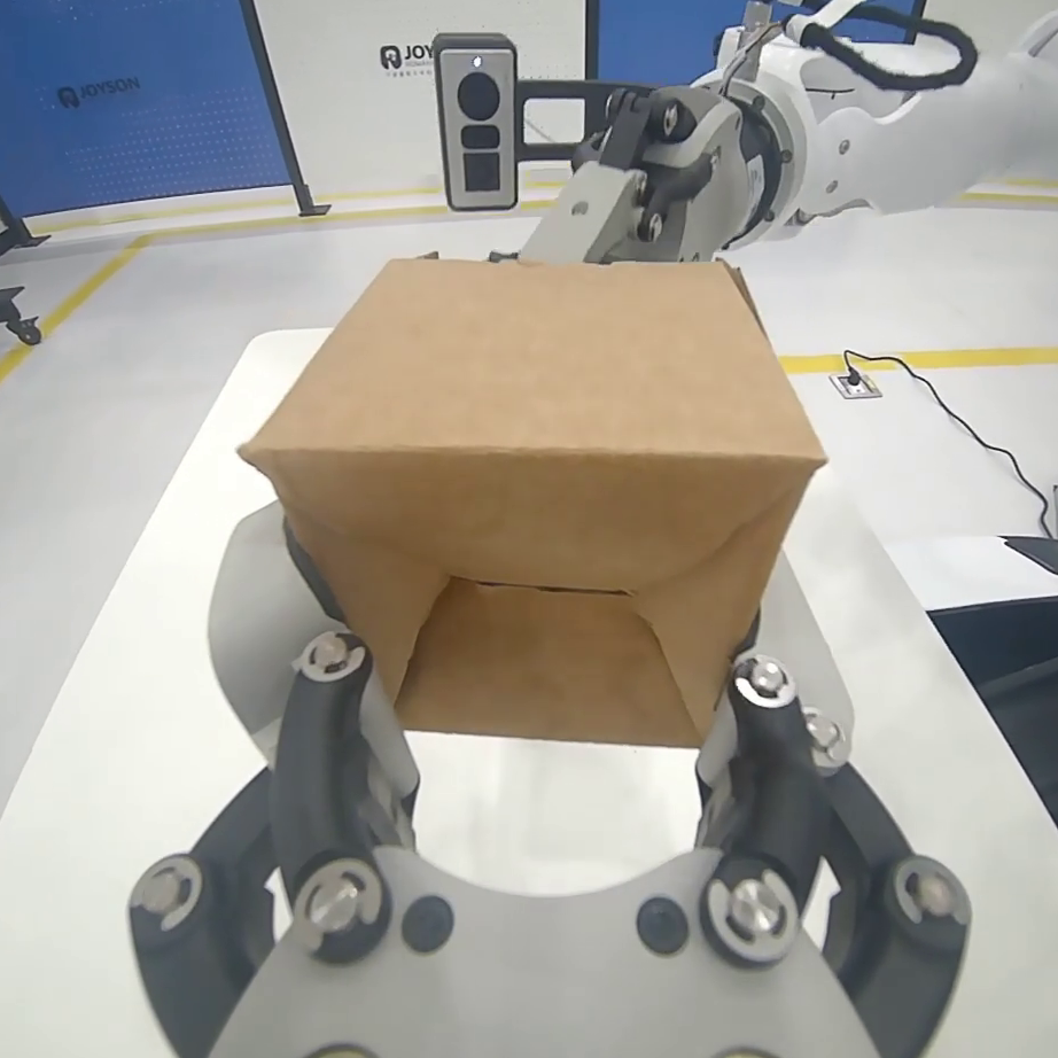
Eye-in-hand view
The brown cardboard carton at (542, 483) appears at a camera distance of 7 centimetres.
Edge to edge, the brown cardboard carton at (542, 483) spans 7 centimetres.
